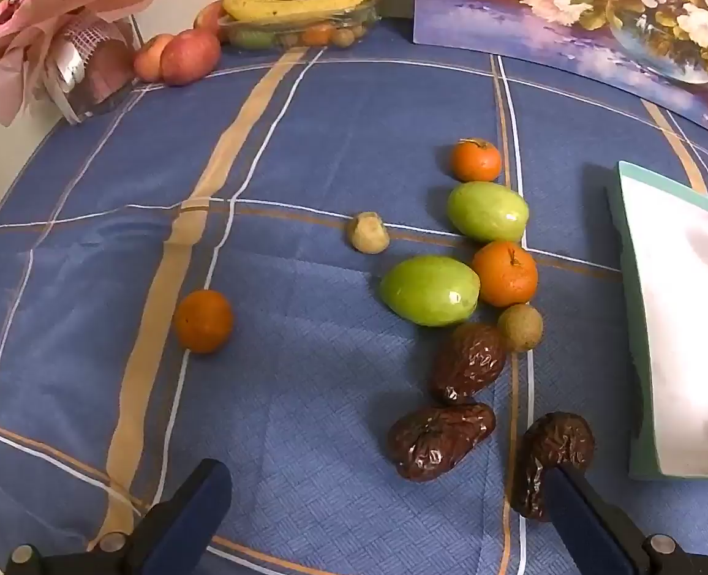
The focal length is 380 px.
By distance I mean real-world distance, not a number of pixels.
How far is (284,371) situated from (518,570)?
16.7 centimetres

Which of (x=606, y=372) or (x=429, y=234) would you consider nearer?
(x=606, y=372)

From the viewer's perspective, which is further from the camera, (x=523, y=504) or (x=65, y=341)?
(x=65, y=341)

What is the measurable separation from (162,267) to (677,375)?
362 mm

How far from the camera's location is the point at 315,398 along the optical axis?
0.193 m

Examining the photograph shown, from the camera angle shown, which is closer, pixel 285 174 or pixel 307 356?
pixel 307 356

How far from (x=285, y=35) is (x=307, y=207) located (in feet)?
0.970

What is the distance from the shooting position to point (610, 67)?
1.059ft

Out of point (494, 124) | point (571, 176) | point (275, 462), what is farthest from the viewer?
point (494, 124)

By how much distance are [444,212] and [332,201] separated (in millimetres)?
76

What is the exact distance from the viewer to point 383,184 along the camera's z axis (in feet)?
0.855

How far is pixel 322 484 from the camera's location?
171 millimetres

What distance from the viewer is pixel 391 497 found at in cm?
16.4

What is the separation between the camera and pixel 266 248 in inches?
9.54

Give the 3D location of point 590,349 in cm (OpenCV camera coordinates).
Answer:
(14.2, 3.3, 19.2)

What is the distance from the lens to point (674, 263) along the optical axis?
8.44 inches

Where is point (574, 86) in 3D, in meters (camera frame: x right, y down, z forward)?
(0.240, -0.244, 0.332)

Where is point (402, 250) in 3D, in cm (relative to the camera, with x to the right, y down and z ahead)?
(3.0, -2.3, 23.3)

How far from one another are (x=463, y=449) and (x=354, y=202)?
0.567 feet

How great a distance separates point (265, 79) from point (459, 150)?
0.783 feet

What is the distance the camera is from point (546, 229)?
0.772ft

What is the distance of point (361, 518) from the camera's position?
0.526ft

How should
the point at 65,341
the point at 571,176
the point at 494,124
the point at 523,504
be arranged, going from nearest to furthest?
1. the point at 523,504
2. the point at 65,341
3. the point at 571,176
4. the point at 494,124
